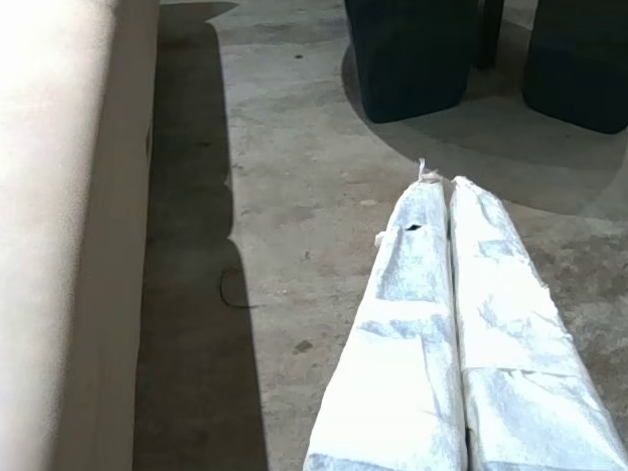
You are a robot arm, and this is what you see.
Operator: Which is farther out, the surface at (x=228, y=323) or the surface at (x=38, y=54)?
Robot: the surface at (x=228, y=323)
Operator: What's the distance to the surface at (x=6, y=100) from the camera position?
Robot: 63.9 cm
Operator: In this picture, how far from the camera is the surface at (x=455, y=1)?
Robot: 122.7 cm
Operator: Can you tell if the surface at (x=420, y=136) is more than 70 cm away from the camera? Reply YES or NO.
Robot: YES
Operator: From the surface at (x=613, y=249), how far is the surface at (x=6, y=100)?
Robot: 92.7 cm
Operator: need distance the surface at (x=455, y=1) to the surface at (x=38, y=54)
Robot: 80.1 cm
